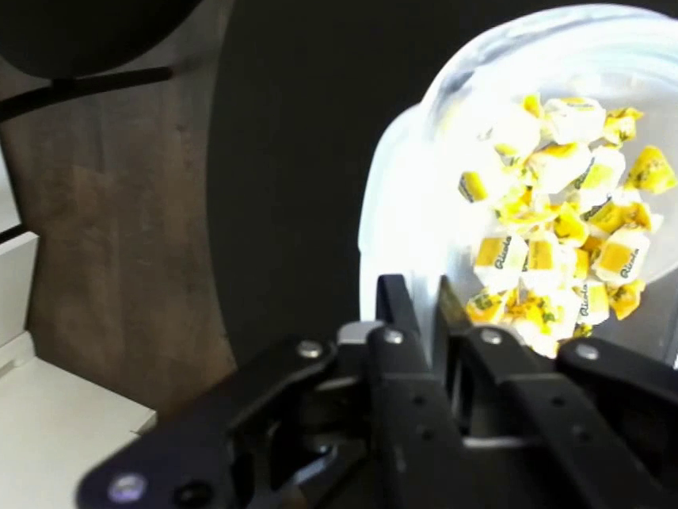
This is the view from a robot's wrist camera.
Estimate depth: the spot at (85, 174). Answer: 60.9in.
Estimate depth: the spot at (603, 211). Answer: 7.7in.
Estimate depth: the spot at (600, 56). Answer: 7.0in.
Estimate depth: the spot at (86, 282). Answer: 67.6in.
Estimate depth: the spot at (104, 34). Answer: 31.6in.
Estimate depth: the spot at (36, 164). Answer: 63.1in.
